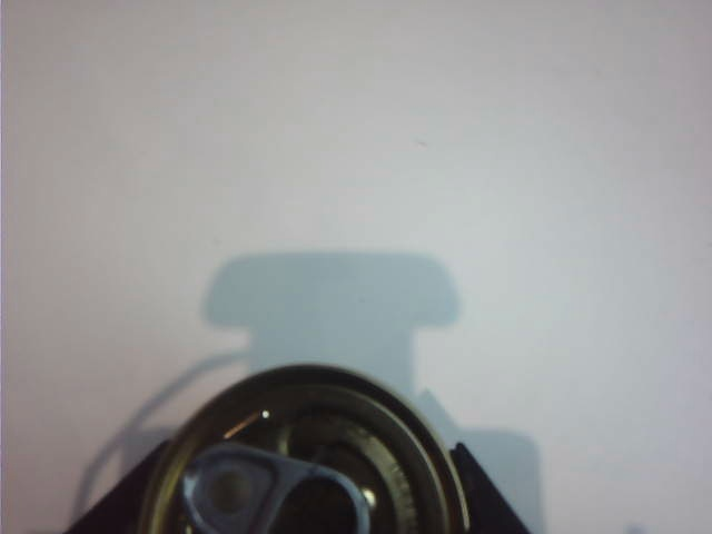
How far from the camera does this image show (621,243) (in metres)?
0.187

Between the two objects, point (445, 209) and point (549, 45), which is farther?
point (549, 45)

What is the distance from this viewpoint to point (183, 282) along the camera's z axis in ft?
0.601

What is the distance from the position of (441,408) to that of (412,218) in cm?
6.9

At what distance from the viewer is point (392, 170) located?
19.7 centimetres

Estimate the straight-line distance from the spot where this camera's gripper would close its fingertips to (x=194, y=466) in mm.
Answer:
22

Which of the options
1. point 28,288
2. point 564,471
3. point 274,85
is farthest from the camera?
point 274,85

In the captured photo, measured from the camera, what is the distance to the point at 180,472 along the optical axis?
90mm

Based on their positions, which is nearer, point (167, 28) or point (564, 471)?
point (564, 471)

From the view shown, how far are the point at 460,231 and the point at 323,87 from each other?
8.3 cm

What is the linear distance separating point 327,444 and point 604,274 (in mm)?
135

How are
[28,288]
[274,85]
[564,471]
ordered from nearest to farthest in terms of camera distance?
1. [564,471]
2. [28,288]
3. [274,85]

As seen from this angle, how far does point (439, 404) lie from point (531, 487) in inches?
1.46

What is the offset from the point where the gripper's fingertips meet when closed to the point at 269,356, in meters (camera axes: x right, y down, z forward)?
(-0.023, -0.006, 0.079)

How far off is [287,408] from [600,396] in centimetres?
12.2

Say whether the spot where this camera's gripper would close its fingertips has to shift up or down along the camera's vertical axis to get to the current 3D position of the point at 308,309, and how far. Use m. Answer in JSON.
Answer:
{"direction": "up", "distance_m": 0.021}

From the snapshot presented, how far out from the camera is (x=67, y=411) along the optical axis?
16.9 centimetres

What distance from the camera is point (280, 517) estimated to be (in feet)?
0.281

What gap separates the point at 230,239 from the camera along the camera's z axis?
18.8cm

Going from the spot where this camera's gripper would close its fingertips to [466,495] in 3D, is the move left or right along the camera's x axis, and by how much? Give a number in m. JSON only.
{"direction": "right", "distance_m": 0.027}

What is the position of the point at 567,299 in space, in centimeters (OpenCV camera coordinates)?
(7.3, 1.2, 18.0)

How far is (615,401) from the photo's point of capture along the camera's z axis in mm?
169

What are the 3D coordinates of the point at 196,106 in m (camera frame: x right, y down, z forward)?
(-0.068, -0.065, 0.207)

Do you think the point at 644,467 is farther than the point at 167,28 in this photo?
No

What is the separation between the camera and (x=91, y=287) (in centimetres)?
18.3

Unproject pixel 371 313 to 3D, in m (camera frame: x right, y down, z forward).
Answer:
(0.003, 0.017, 0.179)

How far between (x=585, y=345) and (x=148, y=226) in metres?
0.163
